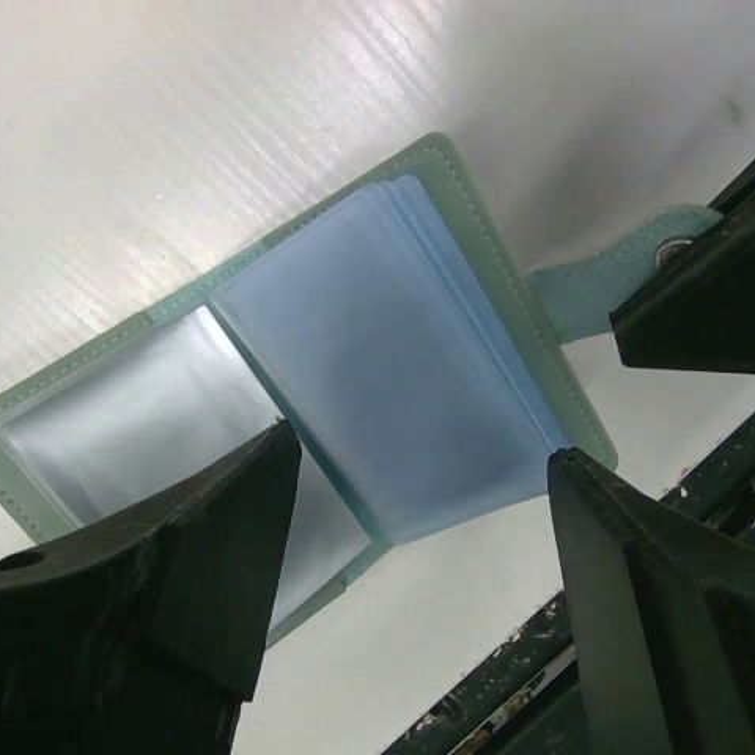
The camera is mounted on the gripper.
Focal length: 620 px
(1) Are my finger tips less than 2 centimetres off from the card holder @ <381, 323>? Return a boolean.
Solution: false
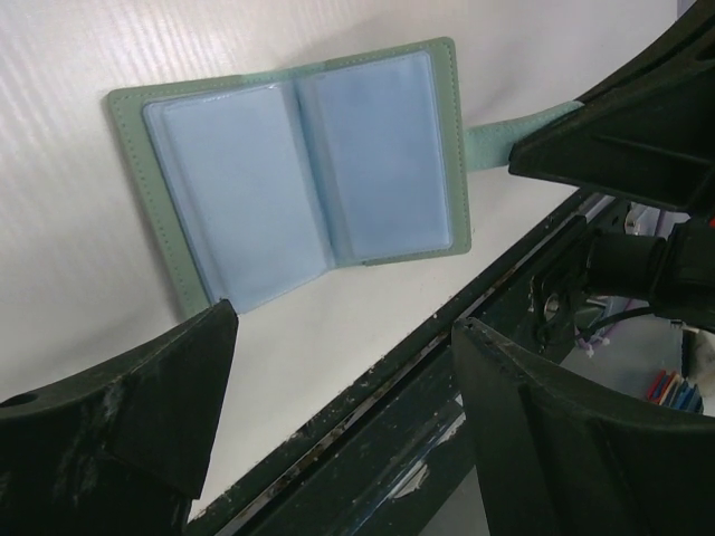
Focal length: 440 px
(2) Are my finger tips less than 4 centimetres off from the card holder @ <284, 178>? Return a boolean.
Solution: false
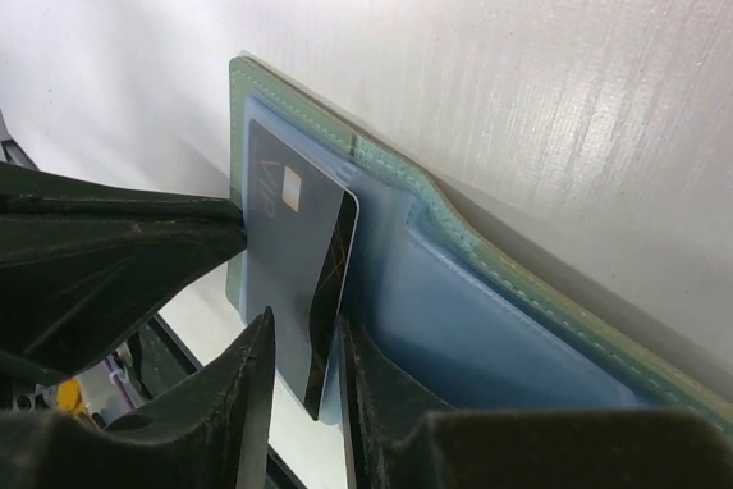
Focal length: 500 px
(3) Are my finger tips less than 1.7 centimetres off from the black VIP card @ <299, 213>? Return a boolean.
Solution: false
